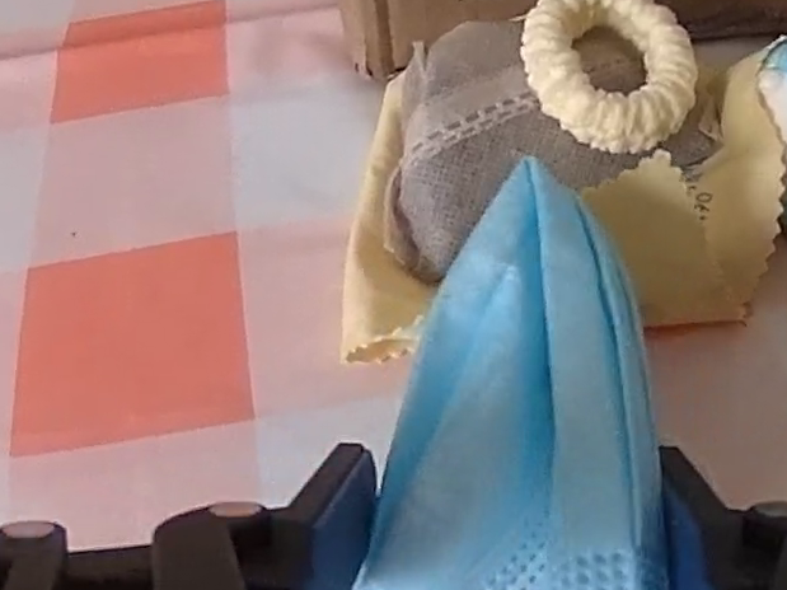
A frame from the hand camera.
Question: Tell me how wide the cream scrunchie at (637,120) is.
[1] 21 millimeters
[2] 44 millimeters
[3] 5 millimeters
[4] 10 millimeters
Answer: [2]

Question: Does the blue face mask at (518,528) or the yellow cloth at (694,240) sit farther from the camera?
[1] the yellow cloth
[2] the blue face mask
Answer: [1]

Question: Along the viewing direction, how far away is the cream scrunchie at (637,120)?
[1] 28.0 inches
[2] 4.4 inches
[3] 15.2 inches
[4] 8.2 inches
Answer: [4]

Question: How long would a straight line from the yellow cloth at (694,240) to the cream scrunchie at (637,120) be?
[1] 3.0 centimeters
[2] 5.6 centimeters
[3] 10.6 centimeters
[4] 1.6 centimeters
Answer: [1]

